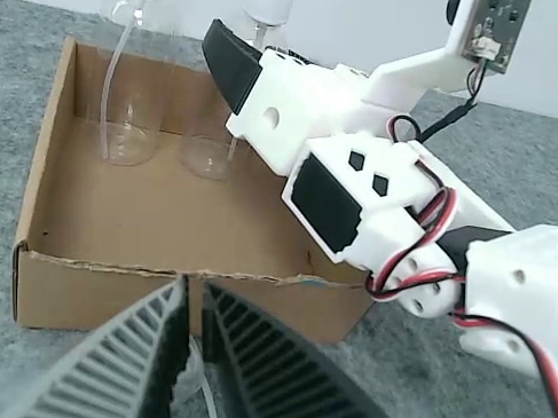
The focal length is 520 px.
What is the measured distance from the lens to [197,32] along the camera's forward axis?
522 millimetres

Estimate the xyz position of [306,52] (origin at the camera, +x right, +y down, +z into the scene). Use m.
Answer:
(0.029, -0.168, 0.556)

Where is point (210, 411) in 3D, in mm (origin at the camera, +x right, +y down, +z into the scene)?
(-30, 88, 224)

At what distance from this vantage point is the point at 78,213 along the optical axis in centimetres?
30.1

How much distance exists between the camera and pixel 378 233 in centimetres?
19.9

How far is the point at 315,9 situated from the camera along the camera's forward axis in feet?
1.72

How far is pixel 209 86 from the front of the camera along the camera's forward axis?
0.35 metres

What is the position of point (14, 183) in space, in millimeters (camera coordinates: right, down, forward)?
(-158, -15, 300)

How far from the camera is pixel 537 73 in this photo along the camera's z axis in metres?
0.61

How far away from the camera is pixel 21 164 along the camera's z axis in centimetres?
31.4

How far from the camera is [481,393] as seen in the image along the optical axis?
0.958ft

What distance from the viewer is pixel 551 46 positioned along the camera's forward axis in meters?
0.59
